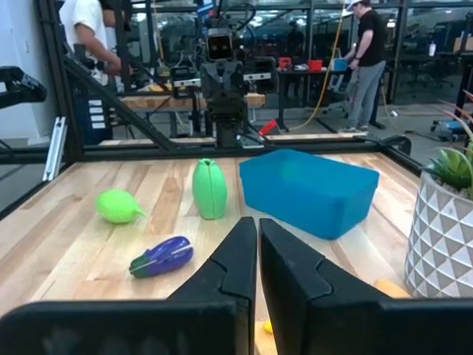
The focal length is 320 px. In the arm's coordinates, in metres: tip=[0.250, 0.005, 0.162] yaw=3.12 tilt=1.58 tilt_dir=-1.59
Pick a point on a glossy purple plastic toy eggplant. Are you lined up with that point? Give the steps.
Glossy purple plastic toy eggplant: pixel (164, 257)
Going straight down, the gripper lands: below the picture
Gap right in the picture ~ -0.094 m
Gap up in the picture ~ 0.211 m
Picture right, in the arm's axes = (cos(yaw), sin(yaw)) = (cos(3.12), sin(3.12)) = (-1.000, 0.022)
Picture up, in the arm's axes = (-sin(yaw), cos(yaw)) = (-0.022, -1.000)
Move = gap right * picture right + gap up * picture up = -0.094 * (-1.000, 0.022) + 0.211 * (-0.022, -1.000) = (0.089, -0.213) m
New position = tip + move = (0.250, 0.005) + (0.089, -0.213) = (0.339, -0.208) m
Distance to move = sqrt(0.089**2 + (-0.213)**2) = 0.231 m
Lined up (within 0.02 m)? 0.231 >= 0.02, so no
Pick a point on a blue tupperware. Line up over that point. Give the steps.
Blue tupperware: pixel (319, 208)
Going straight down, the gripper lands: below the picture
Gap right in the picture ~ 0.098 m
Gap up in the picture ~ 0.286 m
Picture right, in the arm's axes = (cos(yaw), sin(yaw)) = (cos(3.12), sin(3.12)) = (-1.000, 0.022)
Picture up, in the arm's axes = (-sin(yaw), cos(yaw)) = (-0.022, -1.000)
Move = gap right * picture right + gap up * picture up = 0.098 * (-1.000, 0.022) + 0.286 * (-0.022, -1.000) = (-0.104, -0.284) m
New position = tip + move = (0.250, 0.005) + (-0.104, -0.284) = (0.146, -0.279) m
Distance to move = sqrt((-0.104)**2 + (-0.284)**2) = 0.302 m
Already lined up (within 0.02 m)? 0.302 >= 0.02, so no
